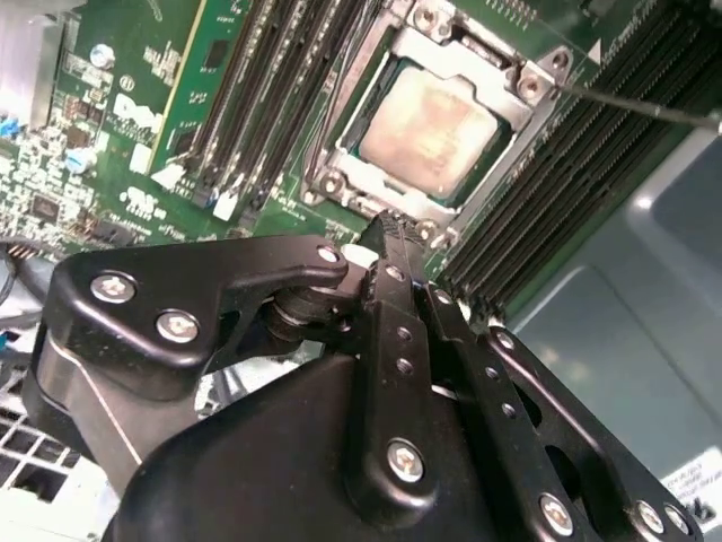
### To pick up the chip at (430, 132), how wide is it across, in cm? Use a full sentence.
To fit around the chip at (430, 132), the fingers should spread 4.3 cm.

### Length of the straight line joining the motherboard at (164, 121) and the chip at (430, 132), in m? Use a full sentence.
The real-world distance between the motherboard at (164, 121) and the chip at (430, 132) is approximately 0.094 m.

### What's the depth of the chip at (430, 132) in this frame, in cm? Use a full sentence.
From the lens, the chip at (430, 132) is about 17.1 cm away.

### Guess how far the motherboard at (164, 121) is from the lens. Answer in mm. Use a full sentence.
Relative to the camera, the motherboard at (164, 121) sits at a depth of 144 mm.

